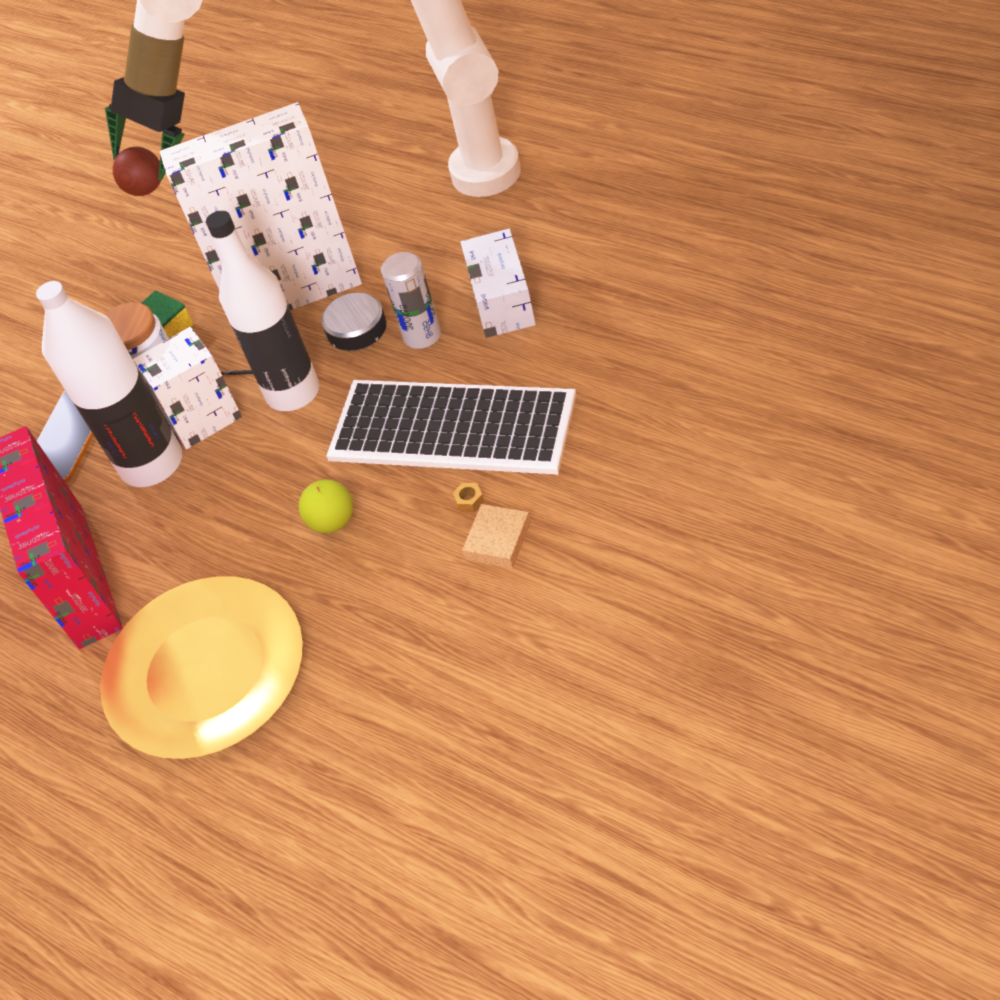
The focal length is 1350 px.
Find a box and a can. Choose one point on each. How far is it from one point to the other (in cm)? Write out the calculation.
Box: at (188, 387), depth ≈ 171.3 cm
Can: at (411, 300), depth ≈ 174.2 cm
Offset in the image plane ≈ 30.5 cm
Depth offset = 174.2 - 171.3 = 2.9 cm
Straight-line distance = √(offset in the image plane² + depth offset²) = √(30.5² + 2.9²) = 30.6 cm
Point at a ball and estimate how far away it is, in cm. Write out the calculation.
Pixel: (136, 171)
Edge pixels: (135, 147), (137, 195)
Apparent size = √((137 - 135)² + (195 - 147)²) = 48 px
Real size ≈ 6.3 cm
Depth = focal length · real size / apparent size = 1350 · 6.3 / 48 = 177.2 cm
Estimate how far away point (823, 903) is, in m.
1.277
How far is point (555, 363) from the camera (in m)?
1.759
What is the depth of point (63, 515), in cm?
157.7
